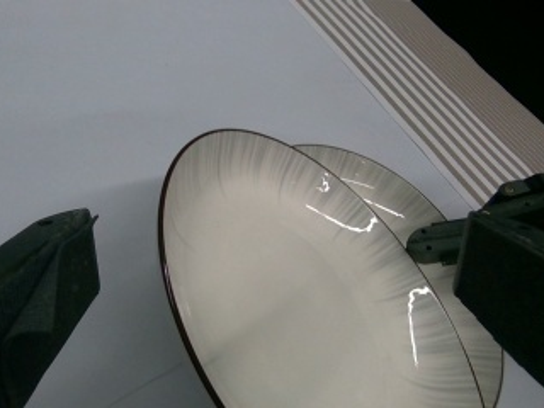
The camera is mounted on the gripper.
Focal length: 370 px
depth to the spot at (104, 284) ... 7.3 inches
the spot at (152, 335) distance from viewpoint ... 7.2 inches
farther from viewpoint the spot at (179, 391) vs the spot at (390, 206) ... The spot at (390, 206)
